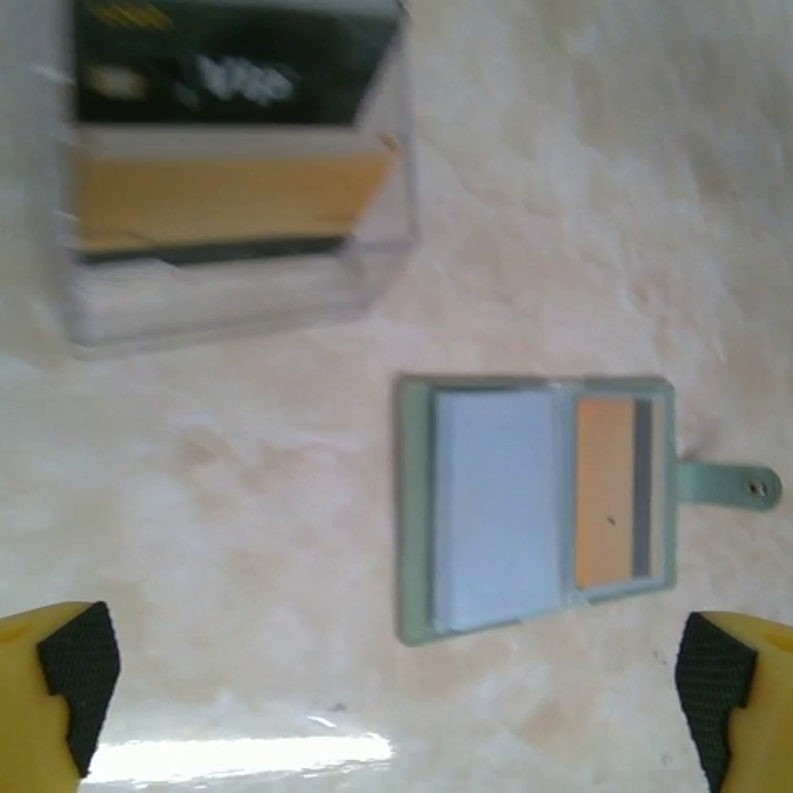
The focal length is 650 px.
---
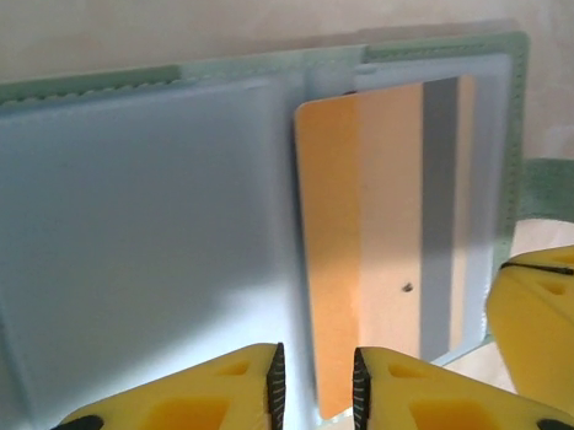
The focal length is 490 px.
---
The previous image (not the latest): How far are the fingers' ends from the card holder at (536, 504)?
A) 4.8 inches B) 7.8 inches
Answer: B)
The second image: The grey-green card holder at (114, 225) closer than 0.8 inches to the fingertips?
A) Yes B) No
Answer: B)
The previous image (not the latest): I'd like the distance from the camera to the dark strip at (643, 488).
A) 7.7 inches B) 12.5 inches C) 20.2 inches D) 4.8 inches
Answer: B)
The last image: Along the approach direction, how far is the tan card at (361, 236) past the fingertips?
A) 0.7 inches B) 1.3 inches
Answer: B)
